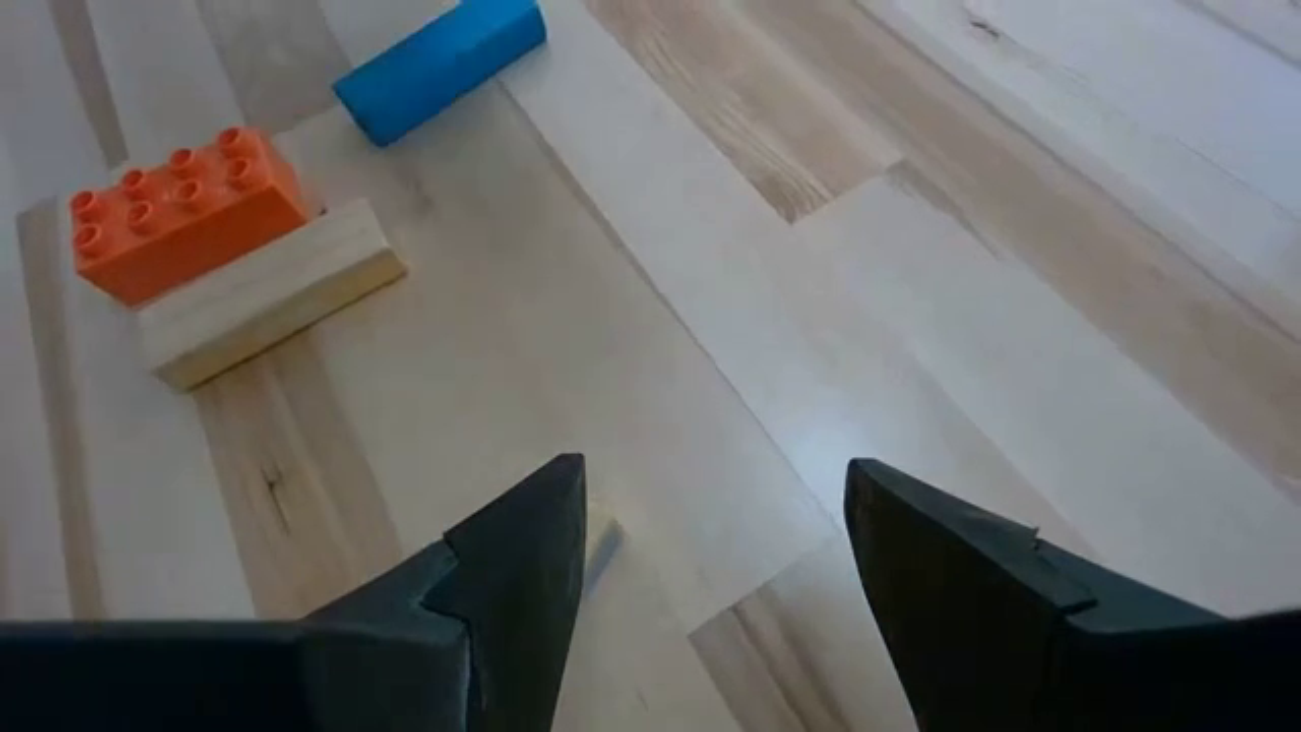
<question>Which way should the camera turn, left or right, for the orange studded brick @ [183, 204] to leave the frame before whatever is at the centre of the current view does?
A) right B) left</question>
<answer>A)</answer>
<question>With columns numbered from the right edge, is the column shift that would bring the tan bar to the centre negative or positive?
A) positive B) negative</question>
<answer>B)</answer>
